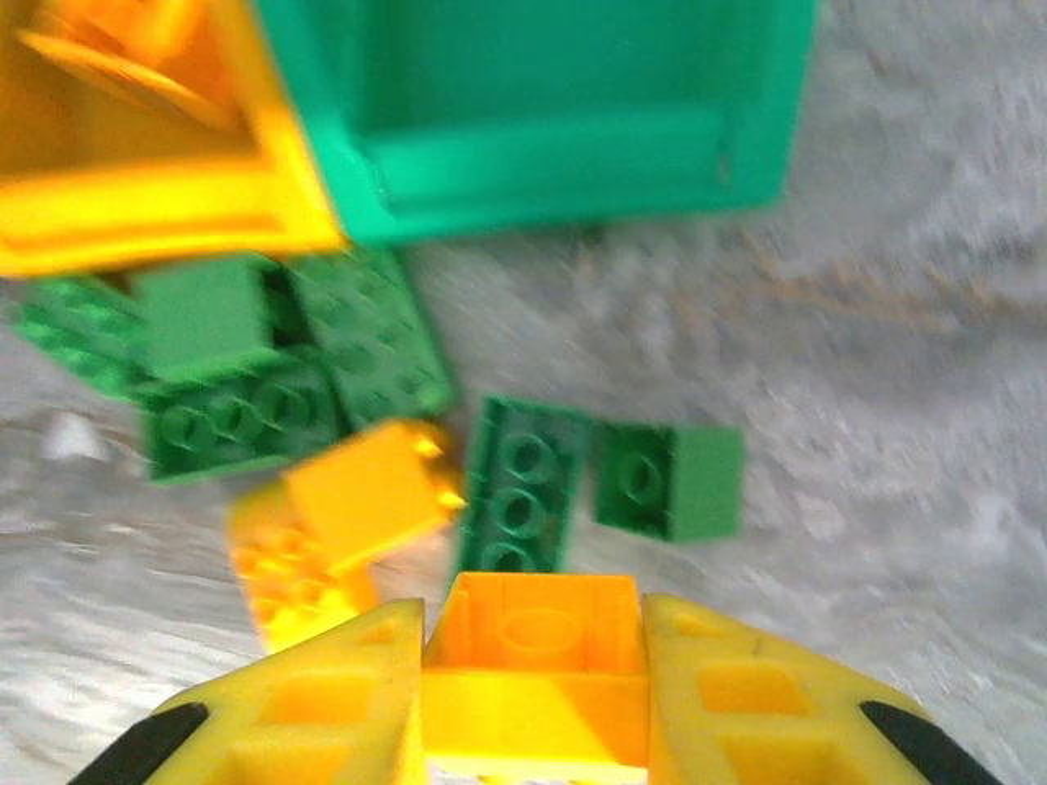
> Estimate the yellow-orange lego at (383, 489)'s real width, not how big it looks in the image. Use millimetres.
44 millimetres
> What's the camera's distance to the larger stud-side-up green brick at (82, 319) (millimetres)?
208 millimetres
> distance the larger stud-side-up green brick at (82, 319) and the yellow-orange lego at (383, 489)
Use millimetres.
121 millimetres
